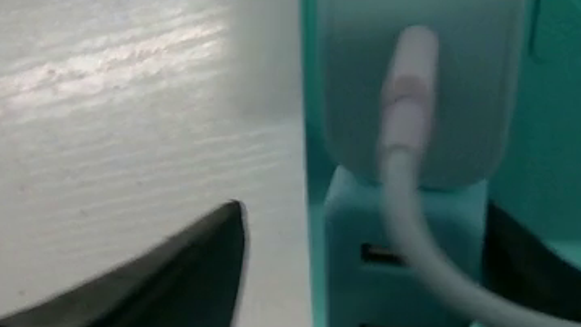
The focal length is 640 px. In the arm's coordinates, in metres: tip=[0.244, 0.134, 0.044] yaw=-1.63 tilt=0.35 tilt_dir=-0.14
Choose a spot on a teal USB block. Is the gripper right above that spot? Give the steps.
Teal USB block: at (389, 326)
Where the gripper would land: (359, 219)
Offset right in the image ~ 0.006 m
Offset up in the image ~ 0.002 m
Image right, in the arm's axes = (cos(yaw), sin(yaw)) = (cos(-1.63), sin(-1.63)) = (-0.059, -0.998)
Image up, in the arm's axes = (-sin(yaw), cos(yaw)) = (0.998, -0.059)
Move = offset right * image right + offset up * image up = 0.006 * (-0.059, -0.998) + 0.002 * (0.998, -0.059) = (0.002, -0.006) m
New position = tip + move = (0.244, 0.134) + (0.002, -0.006) = (0.246, 0.128) m
Distance to move = sqrt(0.002**2 + (-0.006)**2) = 0.006 m
Lined up (within 0.02 m)? 0.006 < 0.02, so yes
